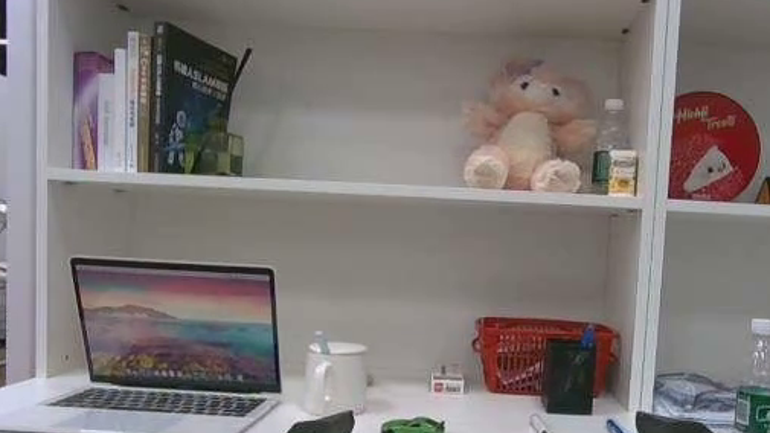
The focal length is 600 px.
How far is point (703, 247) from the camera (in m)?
1.174
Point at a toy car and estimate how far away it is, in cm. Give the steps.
Location: (413, 427)
Edges: (381, 429), (444, 429)
Size in the image = 444 - 381 = 63 px
Actual size ~ 8.2 cm
Distance = focal length * actual size / size in the image = 600 * 8.2 / 63 = 78.1 cm
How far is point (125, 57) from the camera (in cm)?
98.4
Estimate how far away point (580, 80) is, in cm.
115.6
